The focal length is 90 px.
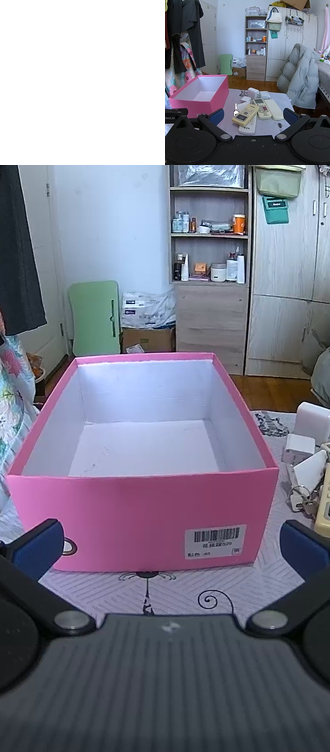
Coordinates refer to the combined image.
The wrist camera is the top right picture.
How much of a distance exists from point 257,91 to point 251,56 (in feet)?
5.70

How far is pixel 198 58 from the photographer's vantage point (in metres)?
1.01

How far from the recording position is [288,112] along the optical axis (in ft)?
0.35

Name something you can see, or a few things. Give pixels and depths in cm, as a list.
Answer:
- desk [267, 126]: 30.6 cm
- remotes [254, 113]: 34.6 cm

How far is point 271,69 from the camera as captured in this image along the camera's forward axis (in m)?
2.10

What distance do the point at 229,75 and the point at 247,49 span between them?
89.3 cm

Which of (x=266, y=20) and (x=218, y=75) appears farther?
(x=266, y=20)

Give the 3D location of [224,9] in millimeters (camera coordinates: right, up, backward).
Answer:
(-625, 1921, -1870)

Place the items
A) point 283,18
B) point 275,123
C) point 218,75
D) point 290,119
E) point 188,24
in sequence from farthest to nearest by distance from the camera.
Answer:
1. point 283,18
2. point 188,24
3. point 218,75
4. point 275,123
5. point 290,119

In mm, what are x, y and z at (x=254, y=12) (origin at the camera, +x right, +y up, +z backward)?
(126, 1552, -1666)

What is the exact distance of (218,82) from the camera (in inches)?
21.45

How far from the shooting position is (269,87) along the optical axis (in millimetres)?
1977

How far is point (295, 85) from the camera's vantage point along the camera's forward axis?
0.75 meters

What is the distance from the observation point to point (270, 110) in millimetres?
380

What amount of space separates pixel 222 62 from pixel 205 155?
2694 mm

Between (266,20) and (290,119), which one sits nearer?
(290,119)

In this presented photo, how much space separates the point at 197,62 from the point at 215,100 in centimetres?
93.1

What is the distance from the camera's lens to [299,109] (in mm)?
982
